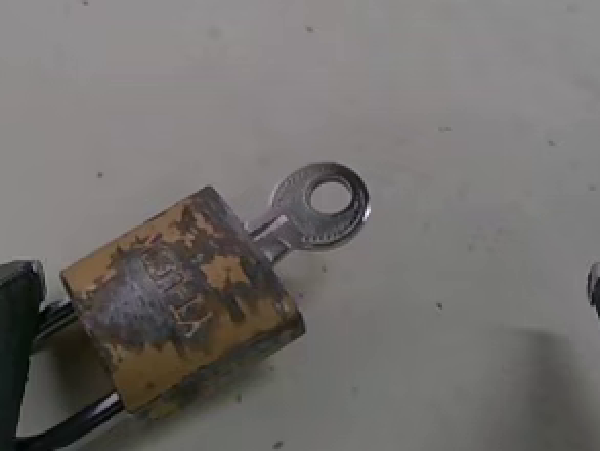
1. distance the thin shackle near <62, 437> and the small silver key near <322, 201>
around 4.8 cm
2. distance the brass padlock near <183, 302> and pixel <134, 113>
around 4.3 cm
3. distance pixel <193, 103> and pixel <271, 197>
around 2.1 cm
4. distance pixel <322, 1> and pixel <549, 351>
around 6.8 cm
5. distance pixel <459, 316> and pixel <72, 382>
around 5.4 cm
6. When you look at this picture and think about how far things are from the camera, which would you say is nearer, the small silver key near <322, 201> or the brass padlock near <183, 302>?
the brass padlock
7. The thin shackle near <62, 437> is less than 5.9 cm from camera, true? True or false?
false
